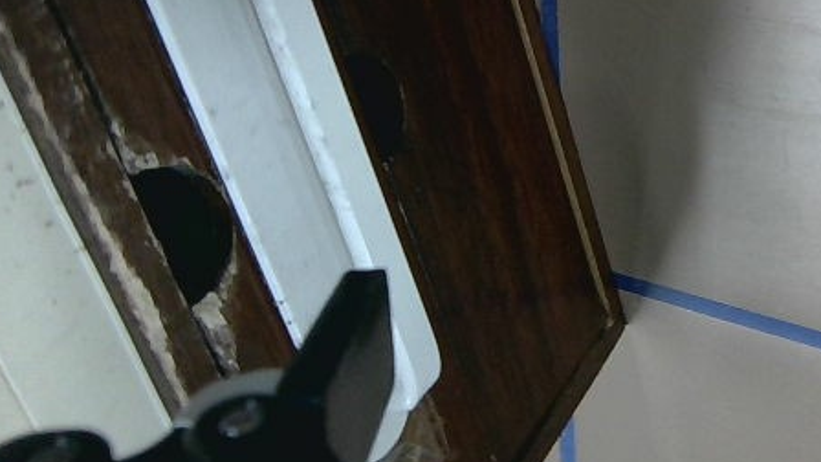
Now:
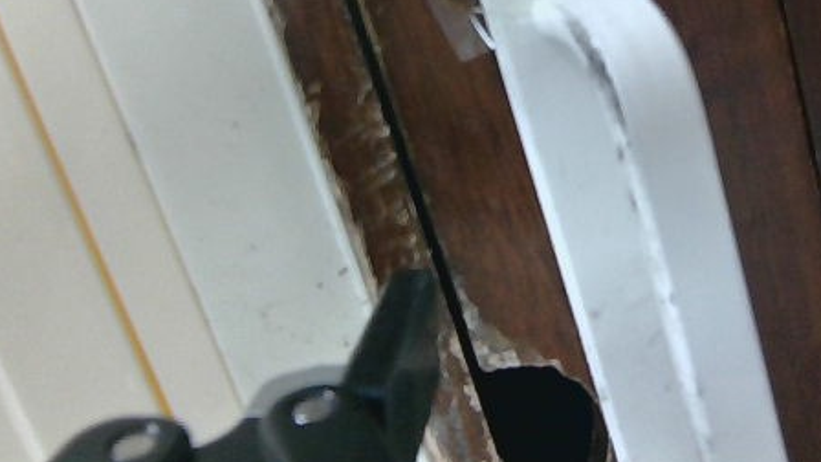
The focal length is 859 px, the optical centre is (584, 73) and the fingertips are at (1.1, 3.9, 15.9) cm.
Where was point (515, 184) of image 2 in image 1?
[137, 20]
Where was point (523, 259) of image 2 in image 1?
[150, 78]
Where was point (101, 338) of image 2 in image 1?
out of view
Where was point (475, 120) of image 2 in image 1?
out of view
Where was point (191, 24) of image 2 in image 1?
out of view
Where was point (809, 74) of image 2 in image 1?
out of view
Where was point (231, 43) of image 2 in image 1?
out of view
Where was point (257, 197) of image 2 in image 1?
out of view
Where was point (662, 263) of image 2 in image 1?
[277, 20]
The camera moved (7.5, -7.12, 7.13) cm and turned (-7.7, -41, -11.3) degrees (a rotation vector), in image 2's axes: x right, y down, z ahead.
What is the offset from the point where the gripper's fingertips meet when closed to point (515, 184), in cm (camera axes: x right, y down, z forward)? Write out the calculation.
Same point in image 1: (137, 20)
Lens distortion: small
With the camera's turn undone = (137, 20) rotated by (7.7, 41, 11.3) degrees = (815, -114)
Disparity in x = 815 − 515 = 300 px
Pixels from centre = 815 − 584 = 231 px
Depth = (focal length × move right − pixels from centre × move ahead) ÷ disparity = (859 × 7.5 − 231 × 7.13) ÷ 300 = (6442.5 − 1647.03) ÷ 300 = 4795.47 ÷ 300 = 16.0 cm
Right of the camera = (x − centre x) × depth ÷ focal length = (515 − 584) × 16.0 ÷ 859 = -1.3 cm
Down from the camera = (y − centre y) × depth ÷ focal length = (184 − 73) × 16.0 ÷ 859 = 2.1 cm
From the fingertips = (right, down, depth) − fingertips = (-1.3, 2.1, 16.0) − (1.1, 3.9, 15.9) = (-2.4, -1.8, 0.1) cm
Is that point where the fingertips would close? maybe
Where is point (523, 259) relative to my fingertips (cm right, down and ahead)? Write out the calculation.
Same point in image 1: (150, 78)
Lens distortion: small
With the camera's turn undone = (150, 78) rotated by (7.7, 41, 11.3) degrees = (816, -58)
Disparity in y = -58 − 259 = -317 px
Pixels from centre = -58 − 73 = -131 px
Depth = (focal length × move down − pixels from centre × move ahead) ÷ disparity = (859 × (-7.12) − (-131) × 7.13) ÷ (-317) = (-6116.08 − (-934.03)) ÷ (-317) = -5182.05 ÷ (-317) = 16.3 cm
Right of the camera = (x − centre x) × depth ÷ focal length = (523 − 584) × 16.3 ÷ 859 = -1.2 cm
Down from the camera = (y − centre y) × depth ÷ focal length = (259 − 73) × 16.3 ÷ 859 = 3.5 cm
From the fingertips = (right, down, depth) − fingertips = (-1.2, 3.5, 16.3) − (1.1, 3.9, 15.9) = (-2.3, -0.4, 0.4) cm
Is that point where the fingertips would close? maybe
